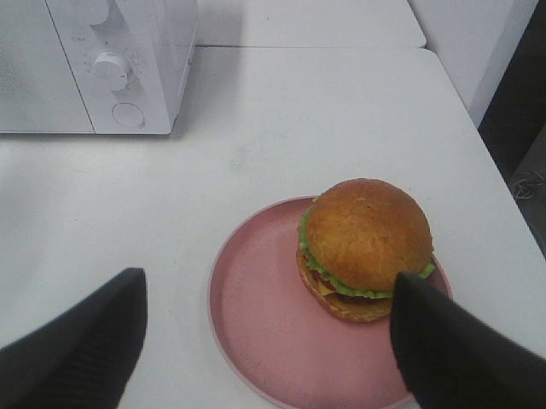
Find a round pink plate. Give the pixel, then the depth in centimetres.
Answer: (256, 323), 36.4 cm
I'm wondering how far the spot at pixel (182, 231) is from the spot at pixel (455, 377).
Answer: 37.5 cm
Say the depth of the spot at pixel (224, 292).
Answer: 38.1 cm
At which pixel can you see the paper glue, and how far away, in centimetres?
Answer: no paper glue visible
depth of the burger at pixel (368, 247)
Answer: 31.7 cm
